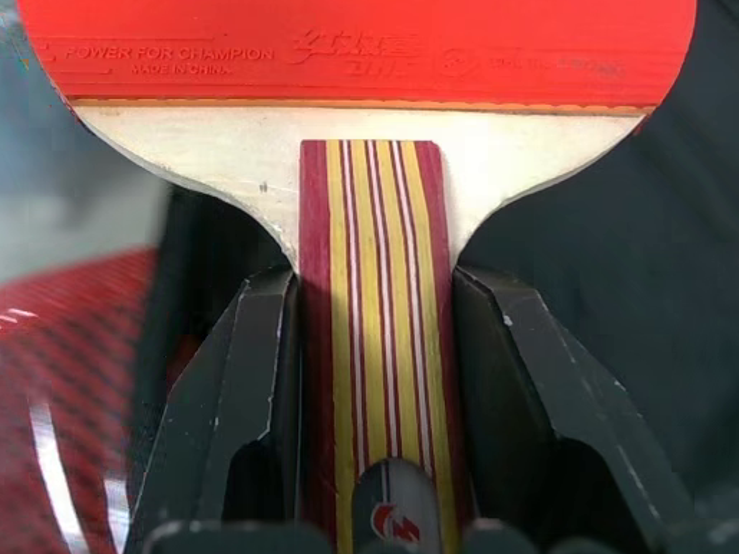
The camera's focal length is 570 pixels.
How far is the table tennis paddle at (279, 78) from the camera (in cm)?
10.9
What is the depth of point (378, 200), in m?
0.090
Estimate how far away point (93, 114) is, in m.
0.102
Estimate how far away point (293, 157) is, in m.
0.100
